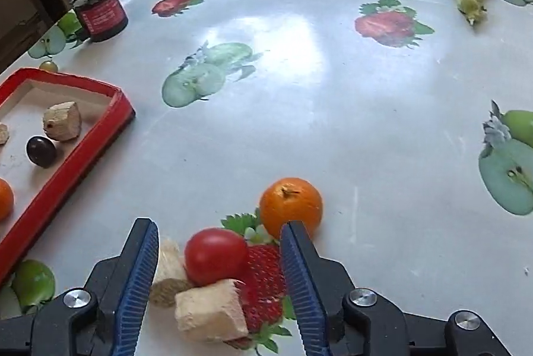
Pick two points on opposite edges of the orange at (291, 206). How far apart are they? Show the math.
Physical size ~ 3.4 cm
Endpoints: (258, 210), (322, 203)
Apparent size = sqrt((322 - 258)**2 + (210 - 203)**2) = 64 px
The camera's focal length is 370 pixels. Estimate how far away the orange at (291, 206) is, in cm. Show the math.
Depth = focal length * physical size / apparent size = 370 * 3.4 / 64 = 19.7 cm
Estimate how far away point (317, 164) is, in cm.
22.6
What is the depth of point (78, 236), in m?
0.242
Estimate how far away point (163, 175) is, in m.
0.258
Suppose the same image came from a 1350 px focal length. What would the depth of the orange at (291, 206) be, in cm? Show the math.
Depth = focal length * physical size / apparent size = 1350 * 3.4 / 64 = 71.7 cm
